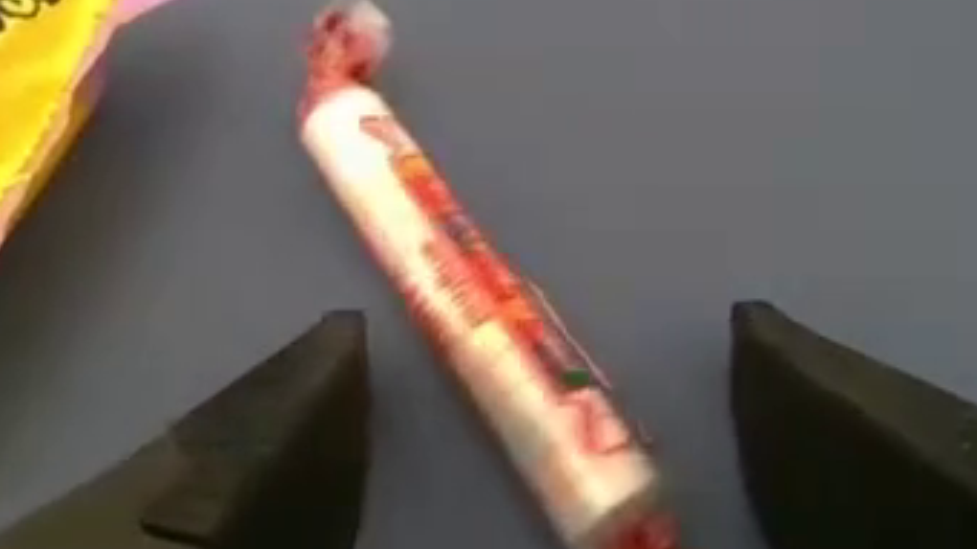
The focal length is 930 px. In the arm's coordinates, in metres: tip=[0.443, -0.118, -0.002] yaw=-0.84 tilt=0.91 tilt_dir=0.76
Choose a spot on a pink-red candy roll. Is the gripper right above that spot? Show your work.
Pink-red candy roll: pixel (524, 369)
Spot straight below the gripper: (544, 367)
Gap right in the image ≈ -0.003 m
Gap up in the image ≈ -0.003 m
Image right, in the arm's axes = (cos(yaw), sin(yaw)) = (cos(-0.84), sin(-0.84)) = (0.667, -0.745)
Image up, in the arm's axes = (-sin(yaw), cos(yaw)) = (0.745, 0.667)
Move = gap right × image right + gap up × image up = -0.003 × (0.667, -0.745) + (-0.003) × (0.745, 0.667) = (-0.004, 0.000) m
Goal = tip + move = (0.443, -0.118) + (-0.004, 0.000) = (0.439, -0.118) m
Length of the move = √((-0.004)² + 0.000²) = 0.004 m
Lined up (within 0.02 m)? 0.004 < 0.02, so yes
